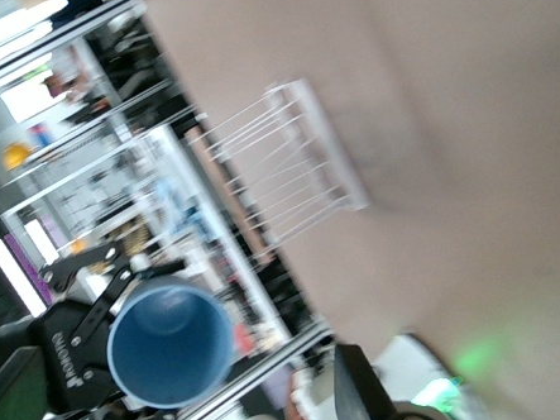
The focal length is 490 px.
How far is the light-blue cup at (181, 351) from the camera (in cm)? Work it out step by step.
Real span ≈ 8.1 cm
Edges: (118, 316), (225, 375)
Apparent span = √((225 − 118)² + (375 − 316)²) = 122 px
Depth = focal length × real span / apparent span = 490 × 8.1 / 122 = 32.5 cm
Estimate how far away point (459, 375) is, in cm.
83.9
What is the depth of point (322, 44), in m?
0.641
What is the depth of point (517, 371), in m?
0.654
